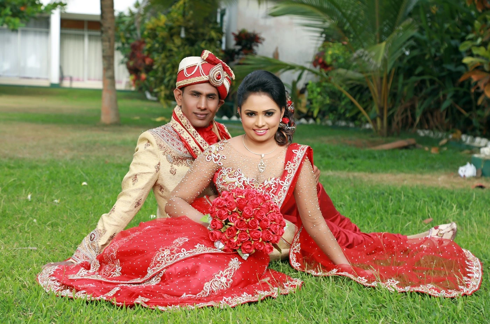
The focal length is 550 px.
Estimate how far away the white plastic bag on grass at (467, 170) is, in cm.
682.4
